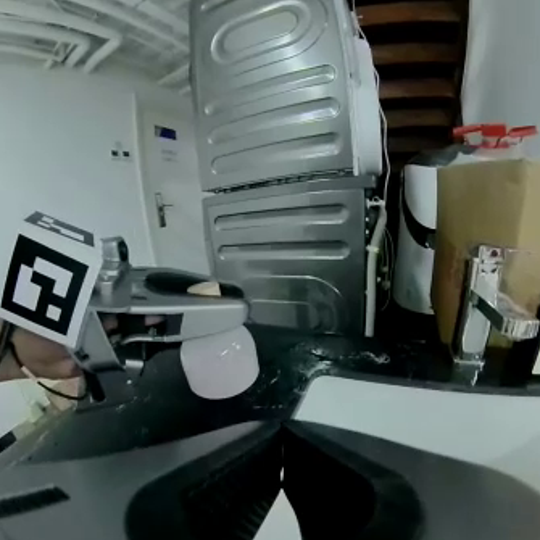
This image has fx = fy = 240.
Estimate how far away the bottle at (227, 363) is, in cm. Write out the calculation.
Physical size ≈ 7.2 cm
Endpoints: (186, 376), (257, 355)
Size in the image = √((257 − 186)² + (376 − 355)²) = 74 px
Distance from the camera = focal length × physical size / size in the image = 240 × 7.2 / 74 = 23.4 cm
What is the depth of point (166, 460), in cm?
6.7
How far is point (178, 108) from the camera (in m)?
2.043
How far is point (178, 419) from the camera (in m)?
0.276
